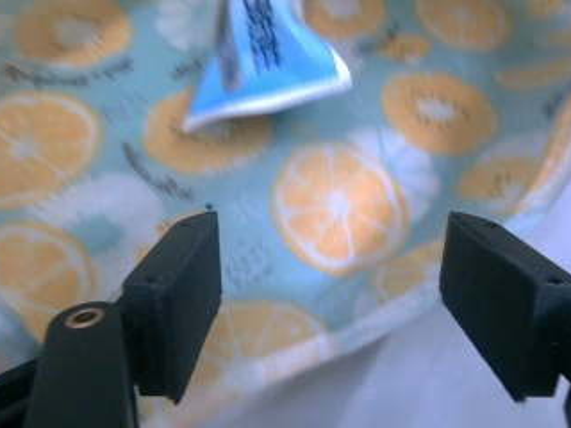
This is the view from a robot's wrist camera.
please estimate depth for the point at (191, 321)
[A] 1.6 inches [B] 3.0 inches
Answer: [B]
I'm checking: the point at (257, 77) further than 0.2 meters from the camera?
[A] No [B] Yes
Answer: [A]
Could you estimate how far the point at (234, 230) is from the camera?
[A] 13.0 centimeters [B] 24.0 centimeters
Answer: [A]
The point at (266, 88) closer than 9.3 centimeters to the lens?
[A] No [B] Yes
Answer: [A]
